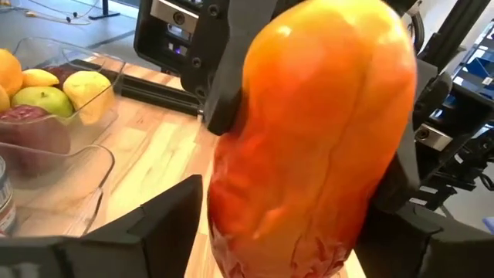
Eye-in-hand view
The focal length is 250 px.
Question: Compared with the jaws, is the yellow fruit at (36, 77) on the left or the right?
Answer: In this image, the yellow fruit at (36, 77) sits on the gripper's left.

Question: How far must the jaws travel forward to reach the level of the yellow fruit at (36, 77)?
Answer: The approach depth from the fingertips to the yellow fruit at (36, 77) is about 29.0 cm.

